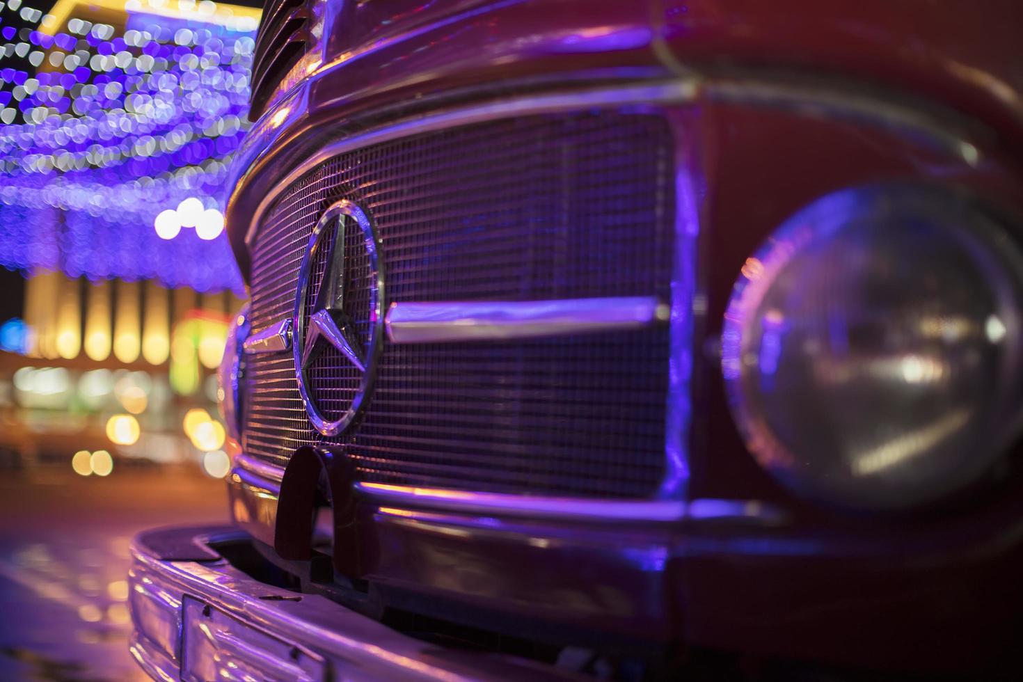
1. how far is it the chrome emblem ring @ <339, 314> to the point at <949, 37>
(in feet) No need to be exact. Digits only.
2
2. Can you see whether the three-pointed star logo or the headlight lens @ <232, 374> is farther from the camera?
headlight lens
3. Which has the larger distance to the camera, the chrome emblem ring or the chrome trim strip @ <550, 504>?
chrome emblem ring
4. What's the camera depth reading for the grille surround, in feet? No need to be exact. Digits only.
5
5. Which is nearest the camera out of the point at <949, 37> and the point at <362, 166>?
point at <949, 37>
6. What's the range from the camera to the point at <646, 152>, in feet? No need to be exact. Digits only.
4
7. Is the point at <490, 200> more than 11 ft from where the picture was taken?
no
